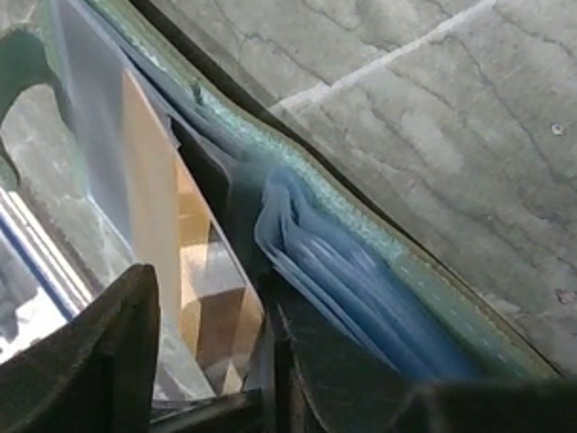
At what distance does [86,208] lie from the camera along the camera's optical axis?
246 millimetres

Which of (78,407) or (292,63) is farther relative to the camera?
(292,63)

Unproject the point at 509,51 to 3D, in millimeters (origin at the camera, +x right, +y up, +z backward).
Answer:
(24, 18, -81)

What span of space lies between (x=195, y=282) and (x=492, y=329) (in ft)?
0.230

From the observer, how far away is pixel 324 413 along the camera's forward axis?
3.04 inches

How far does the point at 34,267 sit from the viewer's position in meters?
0.386

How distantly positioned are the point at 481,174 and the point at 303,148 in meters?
0.036

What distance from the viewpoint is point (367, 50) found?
0.319 feet

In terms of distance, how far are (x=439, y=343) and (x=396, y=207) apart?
2.2 centimetres

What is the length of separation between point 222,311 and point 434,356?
0.169 ft

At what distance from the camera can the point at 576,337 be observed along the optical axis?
0.098 meters

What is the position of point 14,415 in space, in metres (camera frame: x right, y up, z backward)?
(-0.029, -0.021, -0.076)

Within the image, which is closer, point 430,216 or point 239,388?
point 430,216

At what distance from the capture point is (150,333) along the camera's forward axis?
0.433 feet

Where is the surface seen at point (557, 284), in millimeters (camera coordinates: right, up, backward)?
(33, -8, -95)

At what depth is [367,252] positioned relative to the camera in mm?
117

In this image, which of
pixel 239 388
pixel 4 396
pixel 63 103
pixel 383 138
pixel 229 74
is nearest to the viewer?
pixel 4 396

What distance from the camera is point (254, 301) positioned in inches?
5.55

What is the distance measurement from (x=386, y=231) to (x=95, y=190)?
115 millimetres

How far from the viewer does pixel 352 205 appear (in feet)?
0.379

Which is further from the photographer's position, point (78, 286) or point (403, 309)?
point (78, 286)

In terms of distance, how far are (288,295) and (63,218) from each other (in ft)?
0.567

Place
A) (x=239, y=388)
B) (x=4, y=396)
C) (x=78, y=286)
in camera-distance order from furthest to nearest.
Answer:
(x=78, y=286) > (x=239, y=388) > (x=4, y=396)
